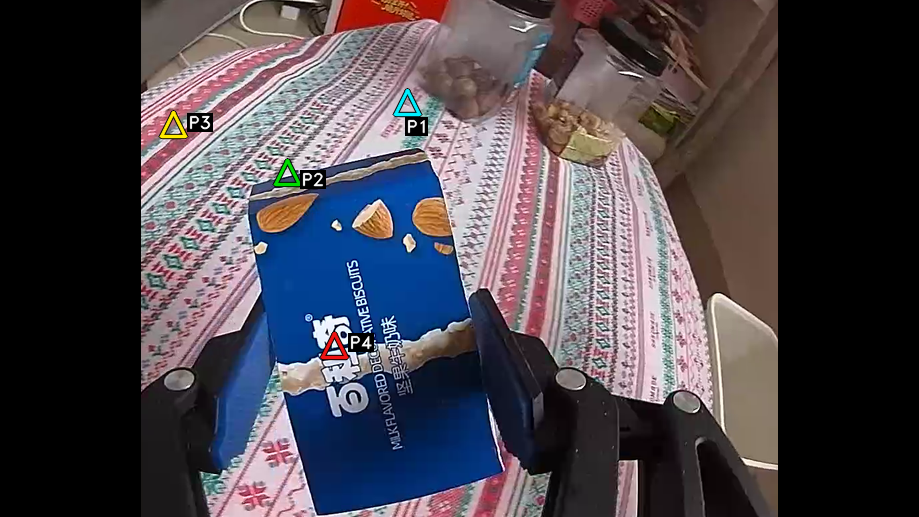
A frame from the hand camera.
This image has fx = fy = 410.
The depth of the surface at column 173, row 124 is 26.3 cm.
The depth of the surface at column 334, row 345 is 9.7 cm.
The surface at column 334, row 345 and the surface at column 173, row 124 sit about 29.1 cm from each other.
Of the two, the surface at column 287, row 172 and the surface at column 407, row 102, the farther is the surface at column 407, row 102.
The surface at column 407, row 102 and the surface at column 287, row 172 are 18.1 cm apart.
